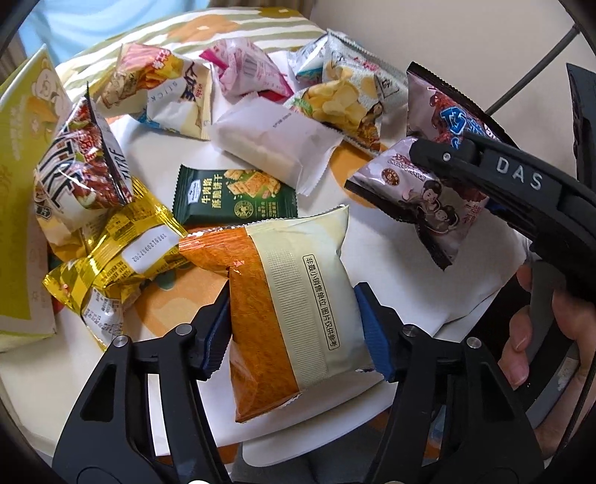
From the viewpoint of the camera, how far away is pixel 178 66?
0.160m

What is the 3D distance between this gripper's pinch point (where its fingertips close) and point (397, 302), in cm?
8.9

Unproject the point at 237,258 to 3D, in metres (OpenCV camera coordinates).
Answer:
(-0.028, 0.013, 0.100)

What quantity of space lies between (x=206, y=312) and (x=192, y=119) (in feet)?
0.615

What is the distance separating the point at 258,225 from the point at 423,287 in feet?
0.479

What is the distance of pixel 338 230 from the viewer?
4.81 inches

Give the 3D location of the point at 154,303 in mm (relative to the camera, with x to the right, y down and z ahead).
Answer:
(-103, 52, 133)

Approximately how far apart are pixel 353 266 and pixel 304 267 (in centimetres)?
8.6

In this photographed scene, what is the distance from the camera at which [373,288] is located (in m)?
0.170

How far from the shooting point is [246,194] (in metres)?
0.171

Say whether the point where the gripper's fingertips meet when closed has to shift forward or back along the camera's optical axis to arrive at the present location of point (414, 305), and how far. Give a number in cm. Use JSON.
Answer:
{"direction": "forward", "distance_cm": 3.3}

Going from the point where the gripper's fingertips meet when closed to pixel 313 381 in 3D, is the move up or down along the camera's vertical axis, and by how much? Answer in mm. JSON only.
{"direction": "down", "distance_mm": 34}

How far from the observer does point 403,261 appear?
0.180 m

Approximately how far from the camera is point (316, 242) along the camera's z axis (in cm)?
11.1

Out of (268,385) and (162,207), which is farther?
(162,207)

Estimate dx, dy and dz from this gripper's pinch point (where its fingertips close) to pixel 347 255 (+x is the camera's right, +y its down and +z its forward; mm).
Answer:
(39, -14, 50)

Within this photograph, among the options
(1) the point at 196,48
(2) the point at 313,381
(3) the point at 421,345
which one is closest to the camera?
(3) the point at 421,345

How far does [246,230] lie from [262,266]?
21 mm

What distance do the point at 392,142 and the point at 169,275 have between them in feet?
0.826

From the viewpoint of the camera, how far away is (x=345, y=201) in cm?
20.1

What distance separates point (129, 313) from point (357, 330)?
0.154 meters

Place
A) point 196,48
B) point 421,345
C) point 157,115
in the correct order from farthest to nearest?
point 196,48, point 157,115, point 421,345

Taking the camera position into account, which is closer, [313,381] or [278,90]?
[313,381]

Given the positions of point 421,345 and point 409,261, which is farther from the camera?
point 409,261

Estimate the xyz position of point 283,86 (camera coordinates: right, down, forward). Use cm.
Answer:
(-1.8, -15.8, 21.6)

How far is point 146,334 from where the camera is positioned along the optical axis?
122 millimetres

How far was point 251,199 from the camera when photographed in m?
0.170
